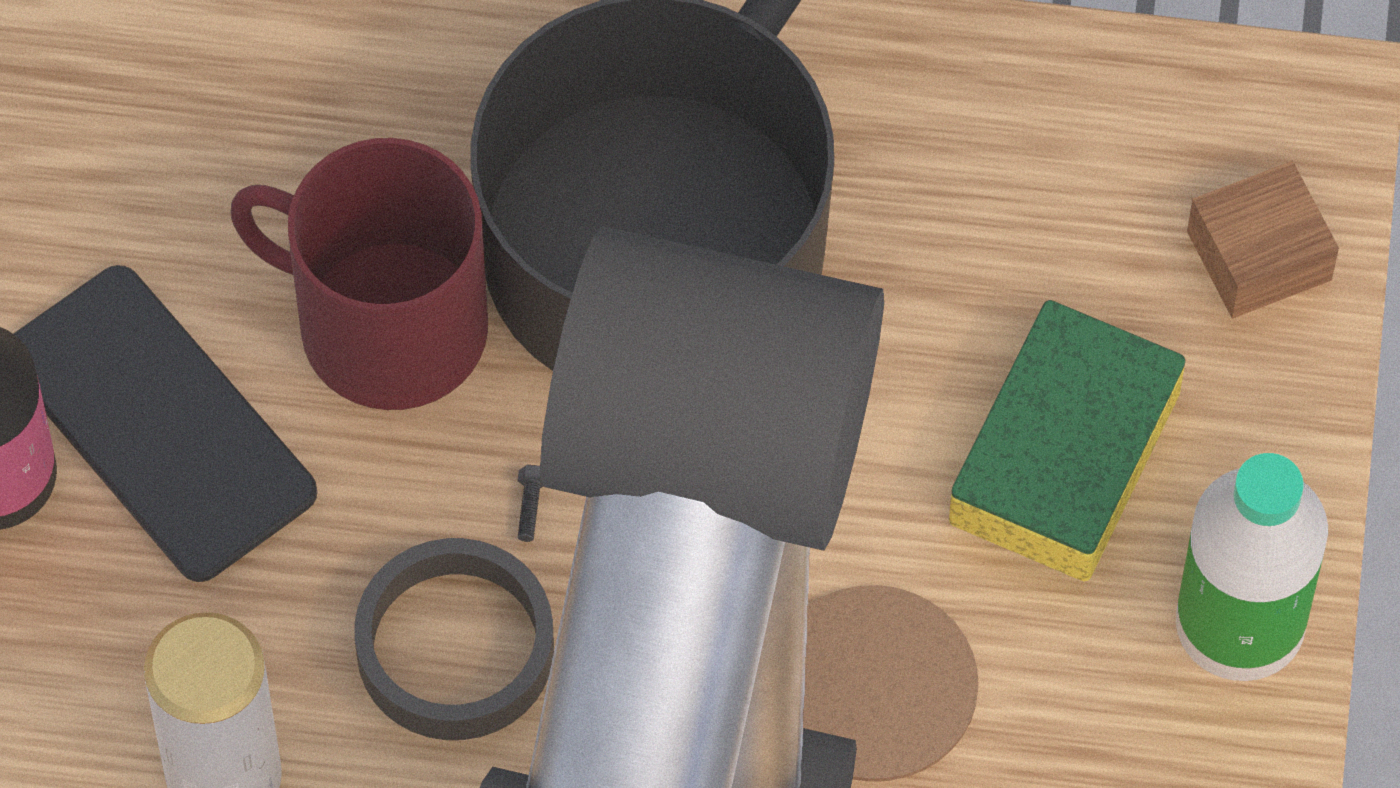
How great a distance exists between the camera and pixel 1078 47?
2921mm

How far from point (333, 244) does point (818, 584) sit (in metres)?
0.284

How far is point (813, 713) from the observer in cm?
276.4

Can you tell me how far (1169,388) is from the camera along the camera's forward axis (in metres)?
2.799

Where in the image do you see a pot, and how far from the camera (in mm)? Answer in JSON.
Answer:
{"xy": [646, 148], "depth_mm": 2892}

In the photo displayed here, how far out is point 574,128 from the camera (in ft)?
9.502

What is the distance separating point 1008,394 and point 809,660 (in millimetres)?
156

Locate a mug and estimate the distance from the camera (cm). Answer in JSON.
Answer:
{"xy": [381, 270], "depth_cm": 286.3}

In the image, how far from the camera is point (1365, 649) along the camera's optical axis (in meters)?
3.764

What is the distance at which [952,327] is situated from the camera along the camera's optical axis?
285.5cm

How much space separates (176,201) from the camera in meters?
2.883

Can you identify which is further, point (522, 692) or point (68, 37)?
point (68, 37)

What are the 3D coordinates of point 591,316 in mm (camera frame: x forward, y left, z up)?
(2117, 38, 27)

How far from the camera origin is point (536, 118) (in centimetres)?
287.7

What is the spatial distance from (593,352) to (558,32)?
728 millimetres

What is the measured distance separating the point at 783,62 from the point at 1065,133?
0.162 metres

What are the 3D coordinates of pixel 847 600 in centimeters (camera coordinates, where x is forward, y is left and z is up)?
(278.9, -6.9, -9.6)
